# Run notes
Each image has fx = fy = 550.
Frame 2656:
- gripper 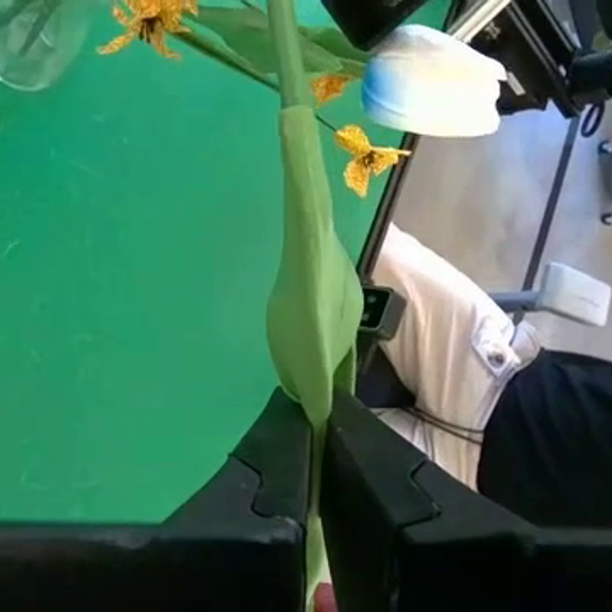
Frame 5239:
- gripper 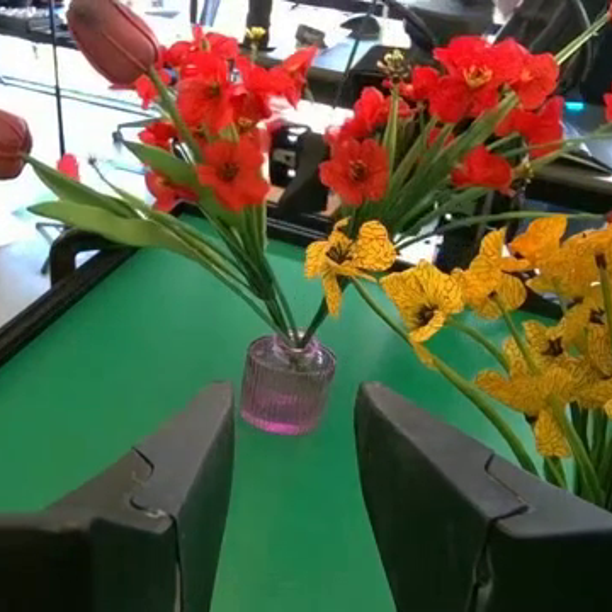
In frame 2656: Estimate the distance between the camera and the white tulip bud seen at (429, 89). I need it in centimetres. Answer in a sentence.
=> From where the picture was taken, the white tulip bud seen at (429, 89) is about 17.2 cm away.
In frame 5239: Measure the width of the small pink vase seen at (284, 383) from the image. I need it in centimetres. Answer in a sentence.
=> The width across the small pink vase seen at (284, 383) works out to 6.5 cm.
